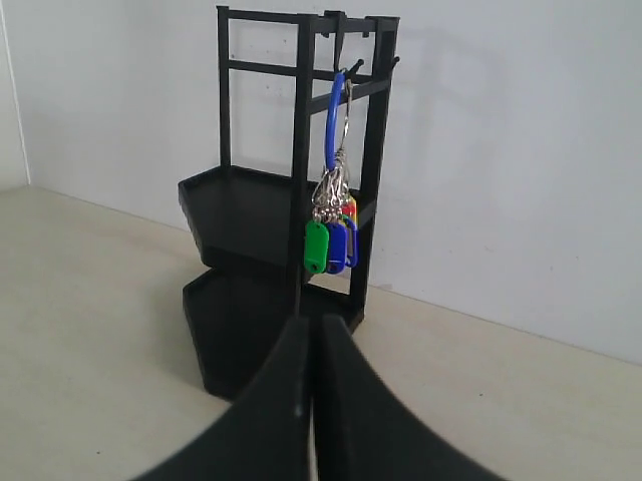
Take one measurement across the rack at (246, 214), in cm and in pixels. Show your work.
Physical span ≈ 24.5 cm
Opposite edges: (179, 190), (375, 216)
Apparent span = √((375 - 179)² + (216 - 190)²) = 198 px
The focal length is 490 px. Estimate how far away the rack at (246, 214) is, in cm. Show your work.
Depth = focal length × physical span / apparent span = 490 × 24.5 / 198 = 60.6 cm
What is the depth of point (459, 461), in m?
0.063
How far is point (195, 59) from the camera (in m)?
0.792
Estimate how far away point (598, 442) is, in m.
0.514
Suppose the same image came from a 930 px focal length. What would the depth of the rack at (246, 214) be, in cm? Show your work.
Depth = focal length × physical span / apparent span = 930 × 24.5 / 198 = 115.1 cm
